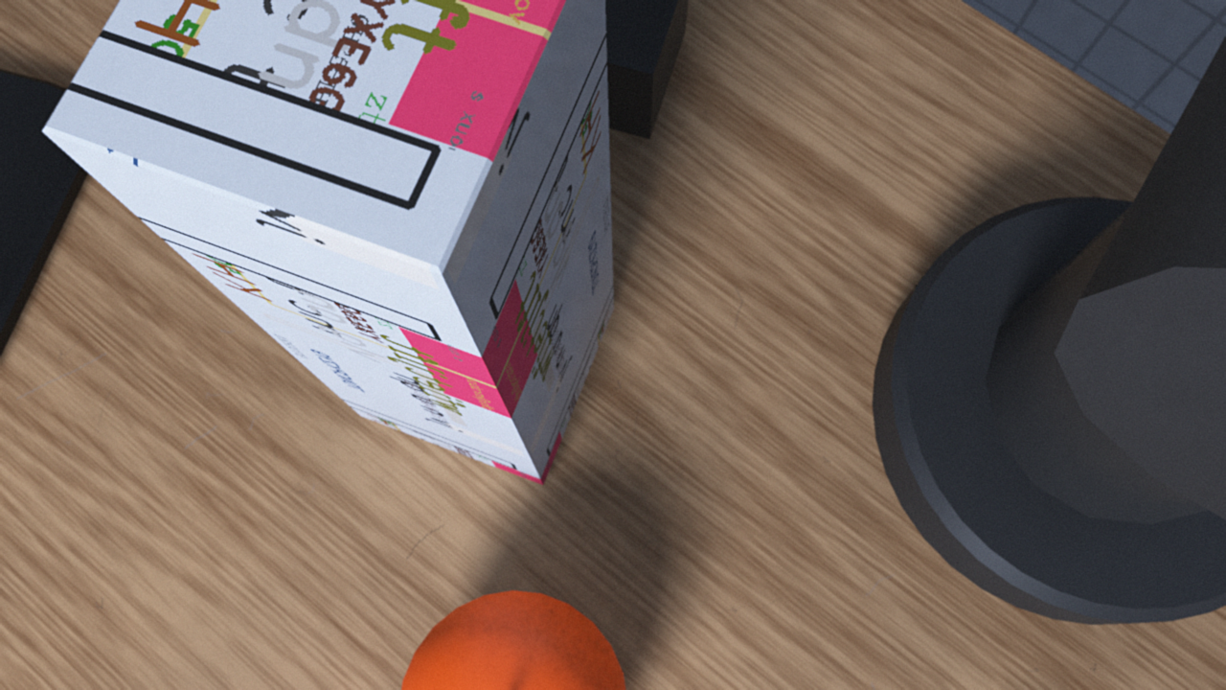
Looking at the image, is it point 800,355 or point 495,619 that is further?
point 800,355

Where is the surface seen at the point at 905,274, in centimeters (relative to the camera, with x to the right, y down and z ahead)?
(10.8, -2.6, 38.0)

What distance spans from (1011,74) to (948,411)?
15.6 cm

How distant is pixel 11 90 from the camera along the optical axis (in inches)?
15.51

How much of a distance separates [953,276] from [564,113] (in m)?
0.191

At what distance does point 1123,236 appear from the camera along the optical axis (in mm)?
182

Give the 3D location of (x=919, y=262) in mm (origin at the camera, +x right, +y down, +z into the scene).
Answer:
(114, -31, 381)

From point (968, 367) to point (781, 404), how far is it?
0.217 ft

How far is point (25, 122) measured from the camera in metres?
0.390

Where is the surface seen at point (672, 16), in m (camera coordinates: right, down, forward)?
(0.021, -0.114, 0.357)

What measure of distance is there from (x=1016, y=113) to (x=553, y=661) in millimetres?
273

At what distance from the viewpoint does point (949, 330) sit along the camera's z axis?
0.337m

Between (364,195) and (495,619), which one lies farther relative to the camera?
(495,619)

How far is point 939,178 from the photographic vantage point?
0.390 metres

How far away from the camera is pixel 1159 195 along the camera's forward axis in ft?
0.590

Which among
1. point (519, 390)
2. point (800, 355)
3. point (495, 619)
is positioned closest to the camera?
point (519, 390)

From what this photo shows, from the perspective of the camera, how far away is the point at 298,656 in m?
0.343

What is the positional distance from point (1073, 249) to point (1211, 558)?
106 mm

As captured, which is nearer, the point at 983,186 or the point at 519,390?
the point at 519,390

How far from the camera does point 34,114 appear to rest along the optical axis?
391 mm

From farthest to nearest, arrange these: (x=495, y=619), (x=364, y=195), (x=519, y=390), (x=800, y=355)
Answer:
1. (x=800, y=355)
2. (x=495, y=619)
3. (x=519, y=390)
4. (x=364, y=195)

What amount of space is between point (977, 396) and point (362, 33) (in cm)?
23.6

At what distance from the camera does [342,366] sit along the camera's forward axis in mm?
276
